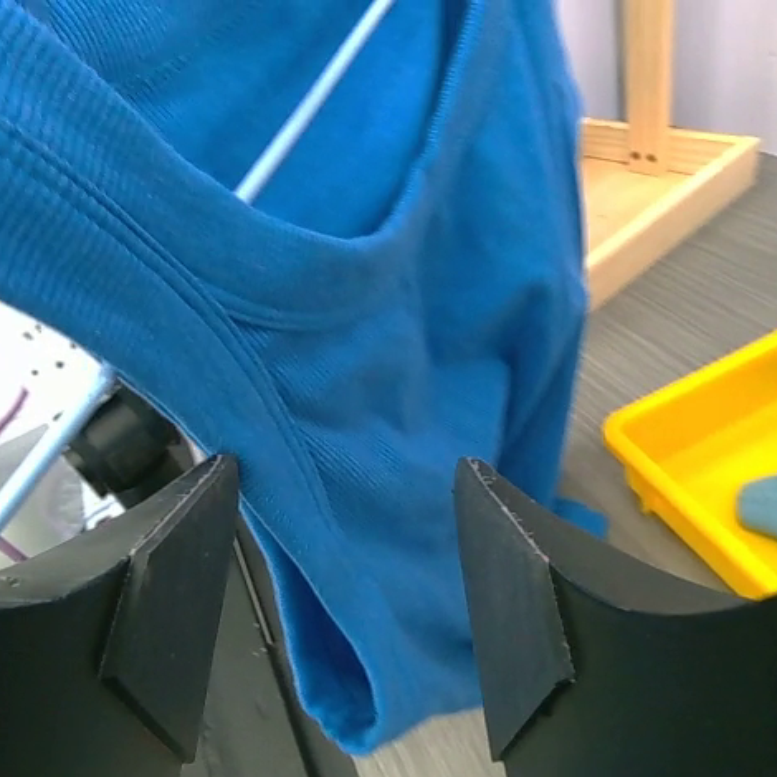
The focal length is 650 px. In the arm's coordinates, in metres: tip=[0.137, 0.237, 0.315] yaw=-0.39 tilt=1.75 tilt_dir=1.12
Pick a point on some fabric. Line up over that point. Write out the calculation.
Fabric: pixel (52, 111)
Where the gripper would land: below the image
Error right in the image ≈ -0.022 m
Error up in the image ≈ 0.006 m
Image right, in the arm's axes = (cos(yaw), sin(yaw)) = (cos(-0.39), sin(-0.39)) = (0.925, -0.380)
Image up, in the arm's axes = (-sin(yaw), cos(yaw)) = (0.380, 0.925)
Move = error right × image right + error up × image up = -0.022 × (0.925, -0.380) + 0.006 × (0.380, 0.925) = (-0.018, 0.014) m
New position = tip + move = (0.137, 0.237) + (-0.018, 0.014) = (0.119, 0.251) m
Distance to move = √((-0.018)² + 0.014²) = 0.023 m
Lined up before moving (within 0.02 m)? 0.023 ≥ 0.02, so no
